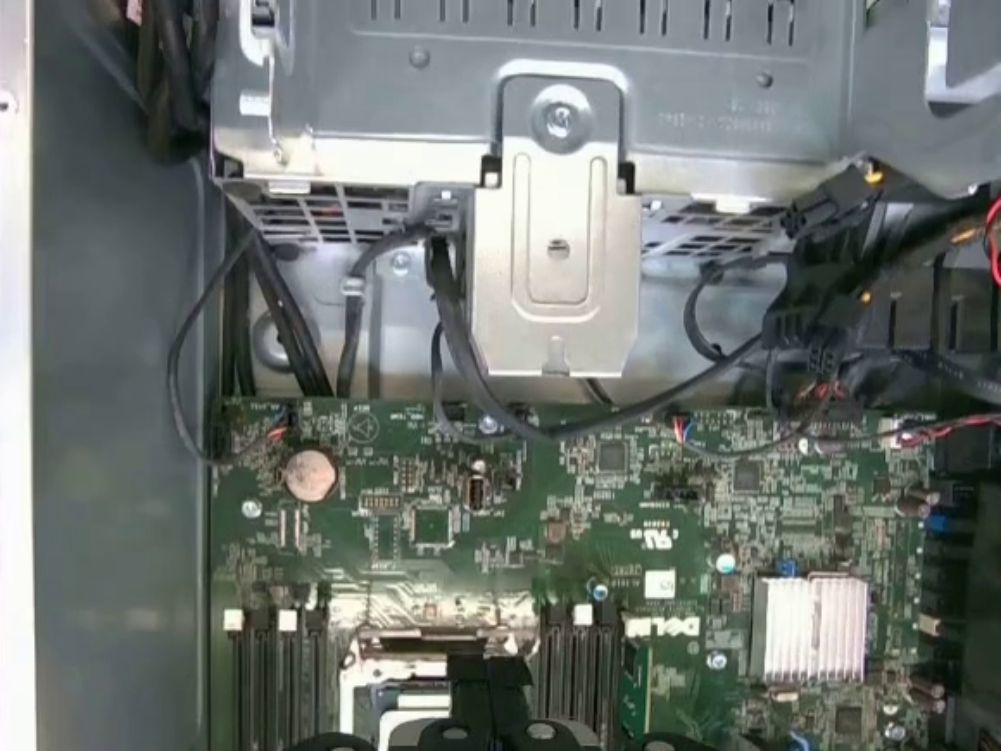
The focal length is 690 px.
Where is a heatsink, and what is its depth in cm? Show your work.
Location: (812, 622)
Edges: (751, 630), (868, 630)
Size in pixels = 868 - 751 = 117 px
Real size ≈ 5.0 cm
Depth = focal length · real size / size in pixels = 690 · 5.0 / 117 = 29.5 cm
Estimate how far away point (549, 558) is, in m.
0.285
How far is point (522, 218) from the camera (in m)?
0.195
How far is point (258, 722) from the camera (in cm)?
27.8
